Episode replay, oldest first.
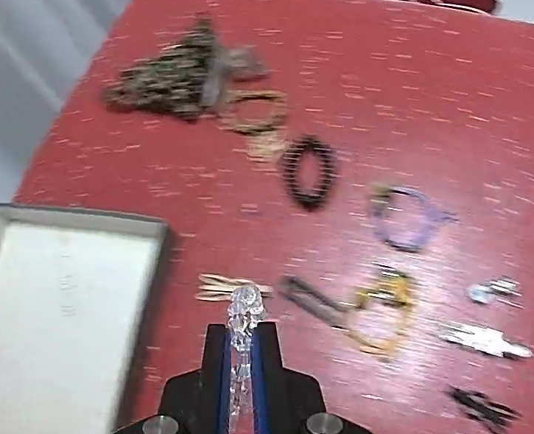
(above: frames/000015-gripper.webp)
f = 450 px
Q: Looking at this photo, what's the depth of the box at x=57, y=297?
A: Looking through the camera, the box at x=57, y=297 is about 36.6 centimetres away.
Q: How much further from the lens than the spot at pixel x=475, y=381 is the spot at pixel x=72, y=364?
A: The front-to-back separation from the spot at pixel x=475, y=381 back to the spot at pixel x=72, y=364 is 6.5 centimetres.
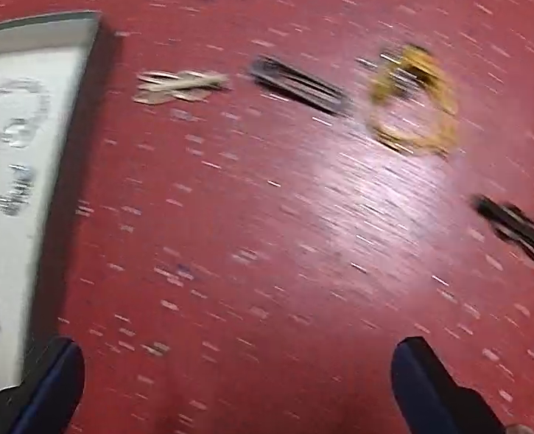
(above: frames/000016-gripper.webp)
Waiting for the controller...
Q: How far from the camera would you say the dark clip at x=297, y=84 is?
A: The camera is separated from the dark clip at x=297, y=84 by 24.1 centimetres.
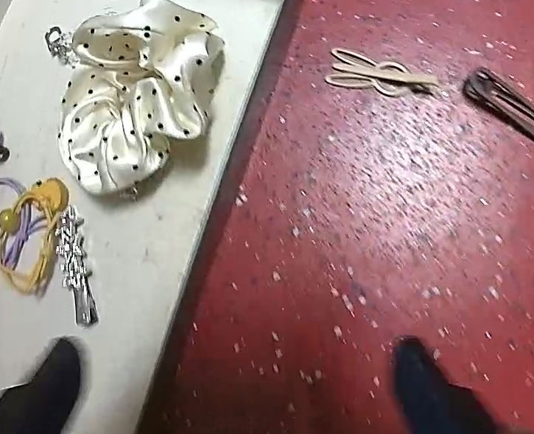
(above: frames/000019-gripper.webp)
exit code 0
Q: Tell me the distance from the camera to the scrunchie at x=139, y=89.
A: The distance between the lens and the scrunchie at x=139, y=89 is 18.4 centimetres.
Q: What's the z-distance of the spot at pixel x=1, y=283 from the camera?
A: From the viewpoint of this photo, the spot at pixel x=1, y=283 is 23.3 centimetres away.
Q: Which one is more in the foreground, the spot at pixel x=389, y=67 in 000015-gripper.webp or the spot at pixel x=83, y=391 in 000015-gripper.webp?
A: Comparing the spot at pixel x=389, y=67 in 000015-gripper.webp and the spot at pixel x=83, y=391 in 000015-gripper.webp, the smaller distance from the camera belongs to the spot at pixel x=83, y=391 in 000015-gripper.webp.
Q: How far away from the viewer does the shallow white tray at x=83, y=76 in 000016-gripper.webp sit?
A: The shallow white tray at x=83, y=76 in 000016-gripper.webp lies at roughly 23.7 centimetres from the camera.
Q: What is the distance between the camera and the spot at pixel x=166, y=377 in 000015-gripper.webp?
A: The camera sees the spot at pixel x=166, y=377 in 000015-gripper.webp at a depth of 32.2 centimetres.
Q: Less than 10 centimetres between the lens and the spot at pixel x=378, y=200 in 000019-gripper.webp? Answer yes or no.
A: No
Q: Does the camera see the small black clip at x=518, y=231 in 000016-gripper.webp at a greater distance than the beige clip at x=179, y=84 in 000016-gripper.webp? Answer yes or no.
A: No
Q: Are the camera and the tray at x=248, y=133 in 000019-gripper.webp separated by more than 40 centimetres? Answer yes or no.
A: No
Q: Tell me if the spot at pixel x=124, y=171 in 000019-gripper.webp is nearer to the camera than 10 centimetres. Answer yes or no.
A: No
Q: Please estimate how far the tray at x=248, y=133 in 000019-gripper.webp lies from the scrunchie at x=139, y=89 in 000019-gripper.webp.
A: The tray at x=248, y=133 in 000019-gripper.webp and the scrunchie at x=139, y=89 in 000019-gripper.webp are 5.3 centimetres apart.
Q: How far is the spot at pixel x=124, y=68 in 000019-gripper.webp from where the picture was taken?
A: The camera sees the spot at pixel x=124, y=68 in 000019-gripper.webp at a depth of 20.1 centimetres.
